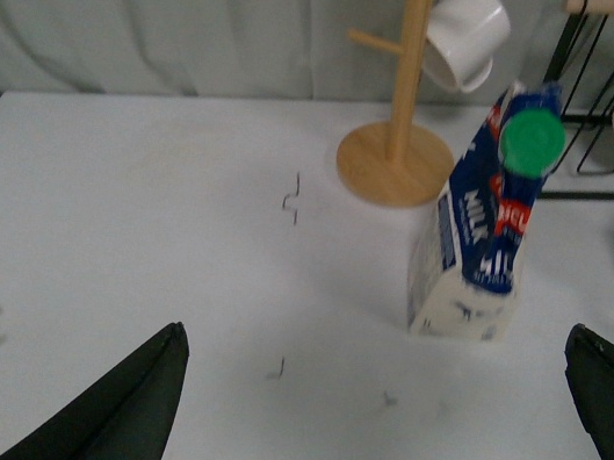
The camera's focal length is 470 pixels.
Operator: Is it more than 30 centimeters from the camera to the point at column 489, row 59?
Robot: Yes.
Operator: what is distance of the point at column 291, row 232 to the camera
In centimetres, please. No need to be exact.
Robot: 45 centimeters.
Operator: The point at column 0, row 44 from the point at column 291, row 232, distance, in centimetres? No need to be exact.
Robot: 40 centimeters.
Operator: Is the point at column 0, row 44 further away from the camera than the point at column 565, row 198?
Robot: Yes.
Operator: depth of the point at column 105, row 54
In centimetres, please. No need to be exact.
Robot: 53 centimeters.
Operator: Please estimate how far the point at column 105, row 54 lies from the point at column 489, row 59. In centimetres, please. No need to be exact.
Robot: 42 centimeters.
